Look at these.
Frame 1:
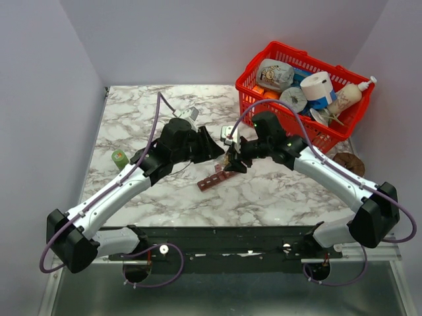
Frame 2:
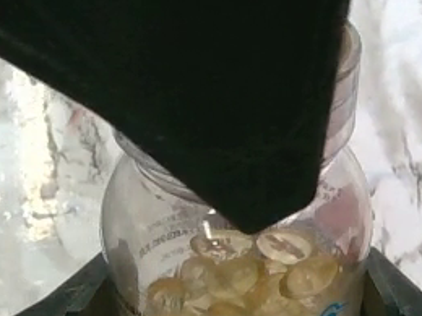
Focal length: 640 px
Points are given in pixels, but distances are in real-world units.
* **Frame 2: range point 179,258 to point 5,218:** 9.9 inches.
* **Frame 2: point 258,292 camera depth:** 4.1 inches.
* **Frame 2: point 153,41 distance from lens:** 2.8 inches.
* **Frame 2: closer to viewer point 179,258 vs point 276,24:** Point 276,24.
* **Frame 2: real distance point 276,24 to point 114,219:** 2.2 inches.
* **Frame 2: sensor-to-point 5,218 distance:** 13.2 inches.
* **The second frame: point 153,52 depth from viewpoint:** 2.9 inches.
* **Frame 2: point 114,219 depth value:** 4.5 inches.
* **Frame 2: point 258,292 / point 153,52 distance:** 1.9 inches.
